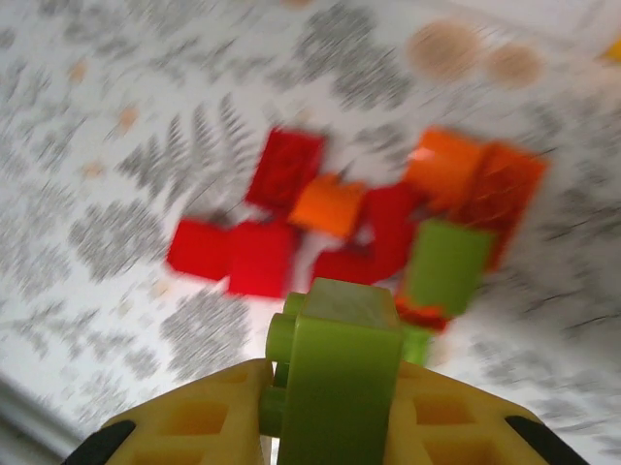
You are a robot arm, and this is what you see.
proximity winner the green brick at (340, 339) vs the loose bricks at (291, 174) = green brick
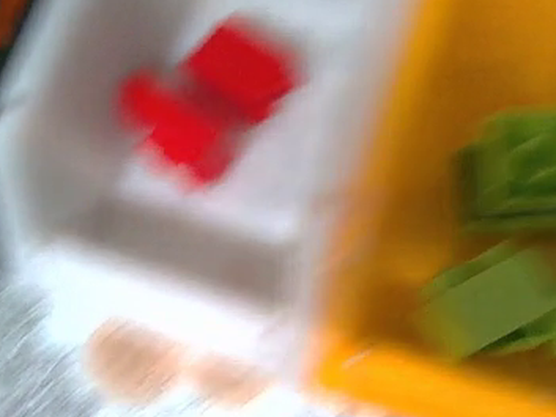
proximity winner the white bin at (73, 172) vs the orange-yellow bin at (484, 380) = orange-yellow bin
